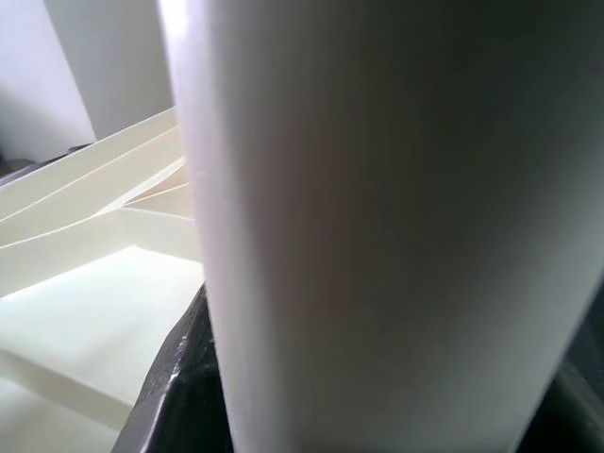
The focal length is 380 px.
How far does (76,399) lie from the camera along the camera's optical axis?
0.626 ft

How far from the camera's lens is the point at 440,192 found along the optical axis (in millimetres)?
43

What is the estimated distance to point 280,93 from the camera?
41 millimetres

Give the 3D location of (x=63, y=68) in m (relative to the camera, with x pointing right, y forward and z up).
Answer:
(-0.525, 0.839, 0.338)

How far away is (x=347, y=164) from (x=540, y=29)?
0.023m

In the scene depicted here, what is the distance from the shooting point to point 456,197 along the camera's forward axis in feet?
0.141

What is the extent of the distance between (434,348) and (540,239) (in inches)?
0.76

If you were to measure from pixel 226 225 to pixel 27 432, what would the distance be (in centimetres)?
19.2

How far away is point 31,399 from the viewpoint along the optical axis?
189 millimetres

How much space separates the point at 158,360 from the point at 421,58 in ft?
0.197

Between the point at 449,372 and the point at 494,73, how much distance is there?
0.128 feet

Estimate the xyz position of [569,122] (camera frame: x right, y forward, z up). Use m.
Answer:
(0.029, 0.041, 0.011)

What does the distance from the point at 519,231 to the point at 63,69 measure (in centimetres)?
102.5

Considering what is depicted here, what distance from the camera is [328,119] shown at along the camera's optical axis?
40 mm

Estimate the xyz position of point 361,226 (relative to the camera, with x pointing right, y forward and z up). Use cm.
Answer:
(0.7, 4.5, -0.1)

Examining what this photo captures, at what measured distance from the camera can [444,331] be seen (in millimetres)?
50

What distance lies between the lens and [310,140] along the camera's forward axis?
42mm

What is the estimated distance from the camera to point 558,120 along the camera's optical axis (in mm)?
41
